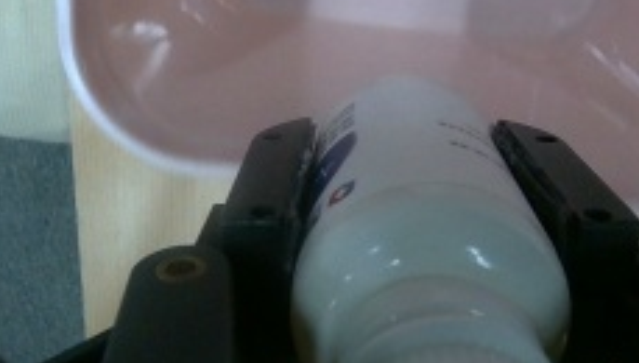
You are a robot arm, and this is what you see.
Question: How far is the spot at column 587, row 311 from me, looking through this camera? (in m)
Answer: about 0.076 m

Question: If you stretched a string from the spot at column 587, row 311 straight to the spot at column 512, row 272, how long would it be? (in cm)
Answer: about 1.7 cm

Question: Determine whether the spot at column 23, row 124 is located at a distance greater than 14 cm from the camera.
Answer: yes

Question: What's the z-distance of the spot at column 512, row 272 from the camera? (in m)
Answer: about 0.067 m

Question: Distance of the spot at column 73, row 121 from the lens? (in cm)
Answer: about 25.2 cm

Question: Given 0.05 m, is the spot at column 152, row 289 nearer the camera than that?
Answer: no

